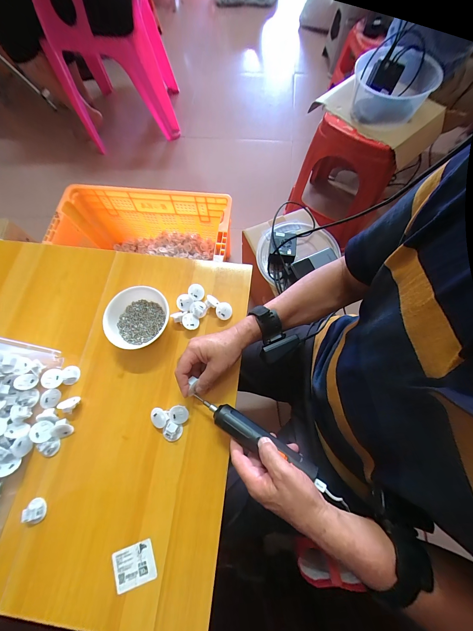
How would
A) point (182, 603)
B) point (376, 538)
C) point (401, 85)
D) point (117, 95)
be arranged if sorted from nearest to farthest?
point (376, 538) < point (182, 603) < point (401, 85) < point (117, 95)

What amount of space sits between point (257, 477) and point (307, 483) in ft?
0.210

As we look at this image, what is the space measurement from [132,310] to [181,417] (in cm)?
22.0

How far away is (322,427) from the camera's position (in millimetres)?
483

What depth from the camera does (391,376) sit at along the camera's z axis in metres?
0.273

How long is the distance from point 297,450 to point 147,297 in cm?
36.8

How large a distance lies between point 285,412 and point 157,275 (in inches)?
25.63

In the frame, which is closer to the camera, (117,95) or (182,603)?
(182,603)

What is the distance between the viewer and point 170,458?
41.6cm

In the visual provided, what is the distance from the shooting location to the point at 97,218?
92.2cm

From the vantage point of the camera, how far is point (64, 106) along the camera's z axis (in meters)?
1.169

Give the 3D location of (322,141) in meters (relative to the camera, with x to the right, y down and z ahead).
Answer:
(0.264, -0.537, 0.764)

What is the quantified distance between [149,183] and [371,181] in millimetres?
1026

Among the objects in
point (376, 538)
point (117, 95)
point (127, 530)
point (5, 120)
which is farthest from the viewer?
point (5, 120)

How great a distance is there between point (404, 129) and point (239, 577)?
1.277 m

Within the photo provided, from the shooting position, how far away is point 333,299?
0.418 metres

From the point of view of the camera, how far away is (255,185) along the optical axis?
1.334m

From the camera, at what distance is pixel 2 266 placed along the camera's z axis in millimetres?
507

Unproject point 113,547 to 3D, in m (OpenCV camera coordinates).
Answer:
(-0.184, 0.348, 0.373)

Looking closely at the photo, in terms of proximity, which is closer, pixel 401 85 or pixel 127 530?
pixel 127 530

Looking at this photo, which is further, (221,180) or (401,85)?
(221,180)

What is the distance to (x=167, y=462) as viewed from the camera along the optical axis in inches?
16.34

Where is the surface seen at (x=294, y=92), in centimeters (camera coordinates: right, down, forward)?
(34.5, -132.6, 147.2)
